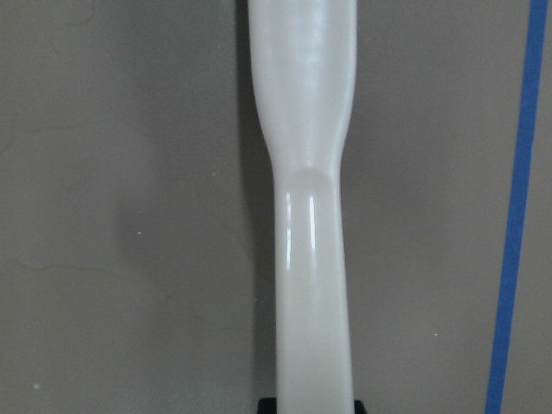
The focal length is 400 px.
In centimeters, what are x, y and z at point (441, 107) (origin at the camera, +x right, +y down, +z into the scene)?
(8.8, -5.3, 21.4)

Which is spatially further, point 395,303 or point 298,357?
point 395,303

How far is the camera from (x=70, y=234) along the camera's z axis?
0.204 m

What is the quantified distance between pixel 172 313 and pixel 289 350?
0.314 feet

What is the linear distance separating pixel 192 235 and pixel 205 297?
35mm

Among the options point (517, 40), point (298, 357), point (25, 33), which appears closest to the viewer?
point (298, 357)

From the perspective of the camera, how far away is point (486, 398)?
9.28 inches

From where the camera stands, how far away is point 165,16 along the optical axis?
0.197 m

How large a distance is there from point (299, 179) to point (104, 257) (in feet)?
0.407

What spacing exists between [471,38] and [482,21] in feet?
0.035

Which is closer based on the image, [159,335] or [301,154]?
[301,154]

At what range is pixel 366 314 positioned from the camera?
0.223 meters

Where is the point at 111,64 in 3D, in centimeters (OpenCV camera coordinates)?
(-8.2, -7.0, 19.7)

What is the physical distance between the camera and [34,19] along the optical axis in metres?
0.192

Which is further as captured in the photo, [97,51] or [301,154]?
[97,51]

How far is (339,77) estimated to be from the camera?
0.474 ft

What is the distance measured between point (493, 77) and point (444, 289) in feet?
0.391

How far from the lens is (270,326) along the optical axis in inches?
8.63

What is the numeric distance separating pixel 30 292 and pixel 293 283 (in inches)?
5.92

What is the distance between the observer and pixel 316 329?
0.138 metres

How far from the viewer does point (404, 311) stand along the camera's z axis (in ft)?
0.738

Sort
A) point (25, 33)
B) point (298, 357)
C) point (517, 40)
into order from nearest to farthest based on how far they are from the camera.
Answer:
point (298, 357), point (25, 33), point (517, 40)

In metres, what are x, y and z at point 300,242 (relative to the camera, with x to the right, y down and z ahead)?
(0.008, 0.013, 0.137)
